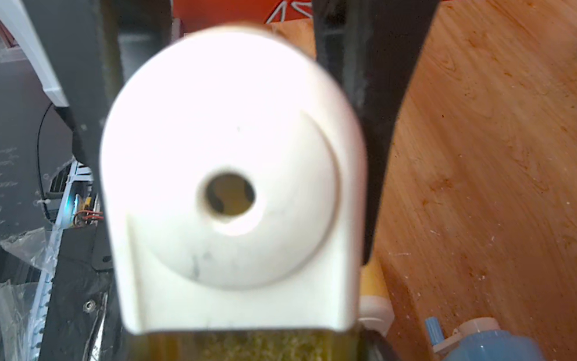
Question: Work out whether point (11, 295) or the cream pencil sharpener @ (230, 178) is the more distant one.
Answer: Point (11, 295).

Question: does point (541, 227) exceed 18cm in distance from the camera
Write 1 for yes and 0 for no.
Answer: 1

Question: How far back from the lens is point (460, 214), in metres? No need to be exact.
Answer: 0.42m.

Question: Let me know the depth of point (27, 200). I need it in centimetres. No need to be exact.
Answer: 42cm.

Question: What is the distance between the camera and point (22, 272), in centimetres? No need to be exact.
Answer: 37cm.

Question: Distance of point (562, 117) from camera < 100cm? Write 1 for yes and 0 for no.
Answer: 1

